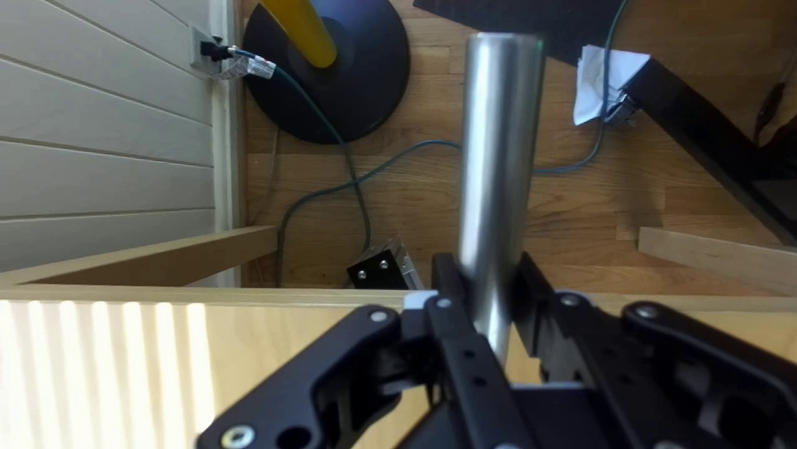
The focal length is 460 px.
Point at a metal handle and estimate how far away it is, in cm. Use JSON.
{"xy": [505, 63], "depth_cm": 12.9}
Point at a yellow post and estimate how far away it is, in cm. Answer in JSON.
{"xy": [316, 38], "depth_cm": 77.6}
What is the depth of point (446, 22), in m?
0.96
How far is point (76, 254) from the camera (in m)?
0.57
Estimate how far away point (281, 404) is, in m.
0.09
